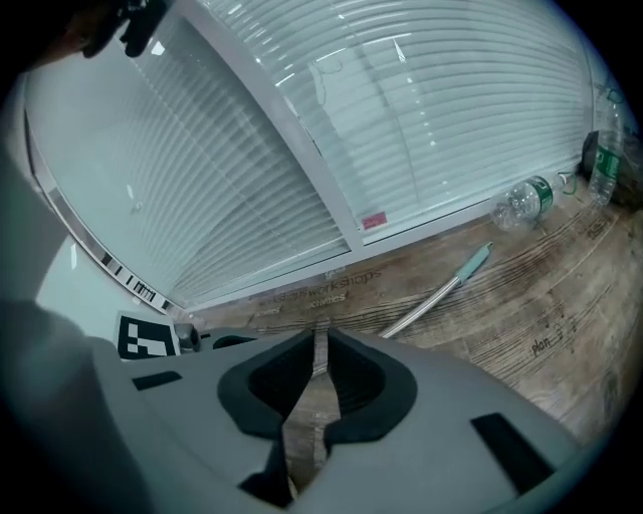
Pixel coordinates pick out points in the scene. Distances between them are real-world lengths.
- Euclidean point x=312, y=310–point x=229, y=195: 13.1 inches
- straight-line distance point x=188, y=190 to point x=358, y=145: 15.5 inches
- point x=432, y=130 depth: 7.6 inches
